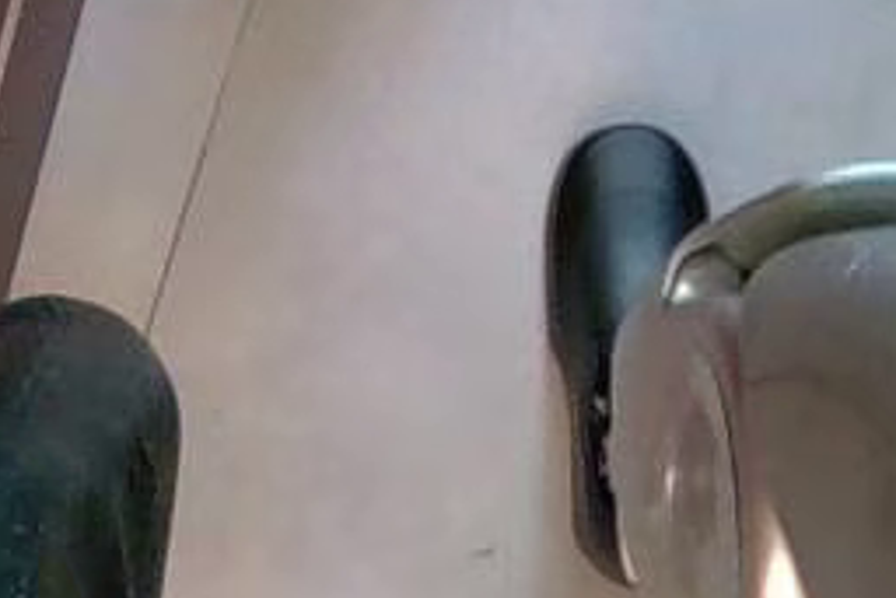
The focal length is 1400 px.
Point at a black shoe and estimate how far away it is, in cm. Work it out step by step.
Location: (624, 201)
Opposite edges: (570, 479), (646, 127)
Apparent span = √((646 − 570)² + (479 − 127)²) = 360 px
Physical span ≈ 16.0 cm
Depth = focal length × physical span ÷ apparent span = 1400 × 16.0 ÷ 360 = 62.2 cm
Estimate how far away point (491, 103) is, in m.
0.62
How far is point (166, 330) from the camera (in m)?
0.63
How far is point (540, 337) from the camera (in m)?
0.63
